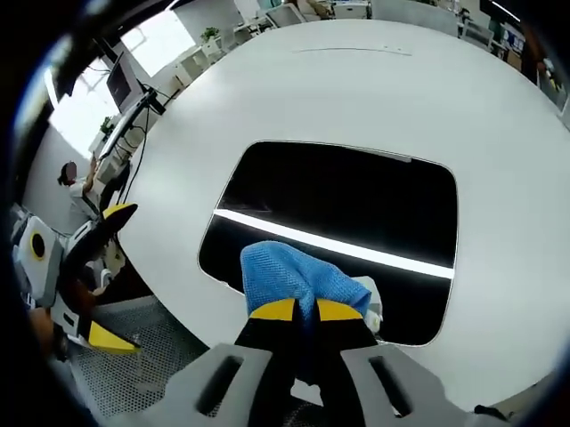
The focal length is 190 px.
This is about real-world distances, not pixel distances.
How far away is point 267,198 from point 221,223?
0.056 meters

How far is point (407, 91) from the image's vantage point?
0.637 ft

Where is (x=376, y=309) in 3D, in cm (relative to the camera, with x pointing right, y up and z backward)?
(5.7, -6.5, -11.0)

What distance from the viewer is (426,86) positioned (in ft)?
0.626

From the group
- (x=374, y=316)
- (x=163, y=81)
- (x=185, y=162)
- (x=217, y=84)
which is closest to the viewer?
(x=374, y=316)

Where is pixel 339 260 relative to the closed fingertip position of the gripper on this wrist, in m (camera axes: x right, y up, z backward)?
(0.023, 0.022, -0.008)

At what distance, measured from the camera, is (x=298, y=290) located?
0.344 ft

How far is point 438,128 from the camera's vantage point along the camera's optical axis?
15.7 cm

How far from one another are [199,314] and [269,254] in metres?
0.117

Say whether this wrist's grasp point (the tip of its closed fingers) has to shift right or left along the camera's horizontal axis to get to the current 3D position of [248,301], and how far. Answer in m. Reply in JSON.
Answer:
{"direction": "left", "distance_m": 0.042}

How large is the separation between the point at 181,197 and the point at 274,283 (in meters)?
0.202

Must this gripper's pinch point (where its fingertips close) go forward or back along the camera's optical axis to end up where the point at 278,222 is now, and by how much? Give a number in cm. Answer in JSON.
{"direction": "forward", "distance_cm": 3.6}

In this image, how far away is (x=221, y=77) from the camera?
1.377 feet

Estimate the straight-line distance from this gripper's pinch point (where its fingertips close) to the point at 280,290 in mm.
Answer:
29

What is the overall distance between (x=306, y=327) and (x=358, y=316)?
0.030 m

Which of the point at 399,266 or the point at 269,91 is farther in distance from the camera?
the point at 269,91

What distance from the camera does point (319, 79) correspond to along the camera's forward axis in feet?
0.833

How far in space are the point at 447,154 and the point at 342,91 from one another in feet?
0.560

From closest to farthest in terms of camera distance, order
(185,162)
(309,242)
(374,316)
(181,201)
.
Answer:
(374,316), (309,242), (181,201), (185,162)

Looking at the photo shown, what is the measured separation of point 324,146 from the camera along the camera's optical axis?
0.183 metres

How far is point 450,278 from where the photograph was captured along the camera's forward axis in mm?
100

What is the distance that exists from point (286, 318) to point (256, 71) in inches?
19.35

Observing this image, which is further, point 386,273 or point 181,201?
point 181,201

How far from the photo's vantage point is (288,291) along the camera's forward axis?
10.7cm

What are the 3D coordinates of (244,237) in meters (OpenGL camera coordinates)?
(-0.046, -0.020, -0.168)

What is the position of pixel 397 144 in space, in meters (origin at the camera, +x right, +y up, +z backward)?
(0.107, 0.074, -0.163)
